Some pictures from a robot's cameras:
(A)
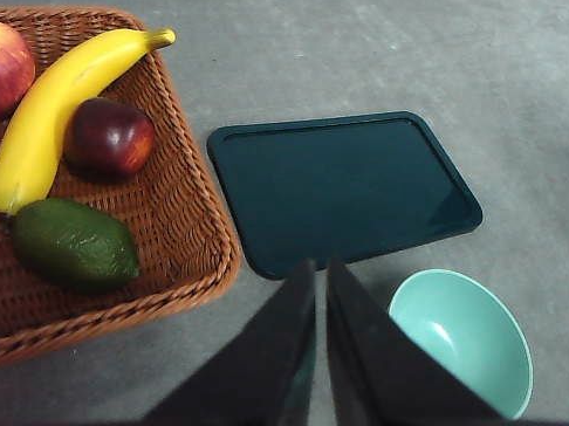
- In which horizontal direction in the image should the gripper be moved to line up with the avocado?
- left
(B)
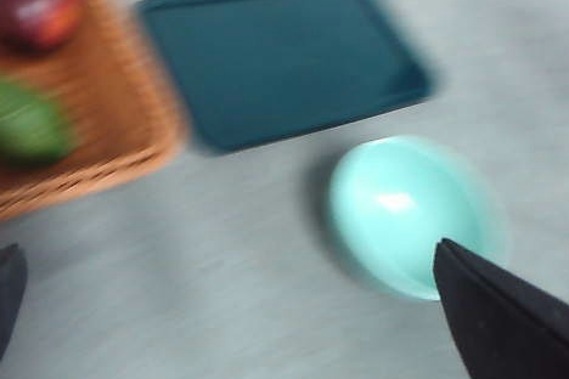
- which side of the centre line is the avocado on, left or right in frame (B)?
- left
